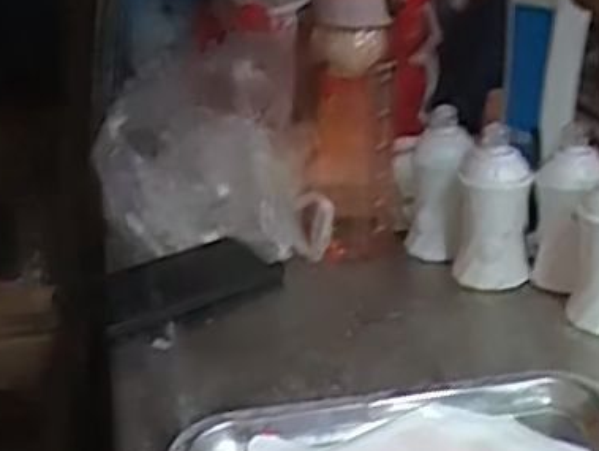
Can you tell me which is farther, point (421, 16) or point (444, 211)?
point (421, 16)

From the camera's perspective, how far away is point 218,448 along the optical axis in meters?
0.524

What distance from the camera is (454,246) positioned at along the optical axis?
2.443 feet

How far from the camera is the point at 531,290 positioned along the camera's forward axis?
2.345 ft

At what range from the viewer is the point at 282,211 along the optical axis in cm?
77.4

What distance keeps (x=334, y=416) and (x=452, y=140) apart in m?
0.283

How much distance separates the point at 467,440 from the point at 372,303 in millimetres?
171

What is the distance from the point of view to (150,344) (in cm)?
65.6

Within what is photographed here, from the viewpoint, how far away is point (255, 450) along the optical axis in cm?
53.1

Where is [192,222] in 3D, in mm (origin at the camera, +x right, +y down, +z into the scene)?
(-89, -2, 789)

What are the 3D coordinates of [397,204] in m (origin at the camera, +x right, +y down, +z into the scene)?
(0.081, -0.017, 0.778)

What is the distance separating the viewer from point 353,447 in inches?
20.96

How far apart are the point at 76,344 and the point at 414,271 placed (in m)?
0.360

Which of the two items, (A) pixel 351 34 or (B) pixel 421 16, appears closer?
(A) pixel 351 34

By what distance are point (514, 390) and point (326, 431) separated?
11.4 centimetres

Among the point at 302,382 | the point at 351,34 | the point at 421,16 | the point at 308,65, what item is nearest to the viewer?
the point at 302,382

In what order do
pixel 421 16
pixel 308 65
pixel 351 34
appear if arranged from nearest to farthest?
pixel 351 34 < pixel 308 65 < pixel 421 16

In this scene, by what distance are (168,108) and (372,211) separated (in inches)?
7.05

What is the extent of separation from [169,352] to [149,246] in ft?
0.632

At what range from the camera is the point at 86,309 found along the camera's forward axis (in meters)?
0.848

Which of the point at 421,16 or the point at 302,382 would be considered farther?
the point at 421,16

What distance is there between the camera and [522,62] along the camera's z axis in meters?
0.875

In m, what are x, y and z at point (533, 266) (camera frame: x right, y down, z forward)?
(0.183, 0.032, 0.731)
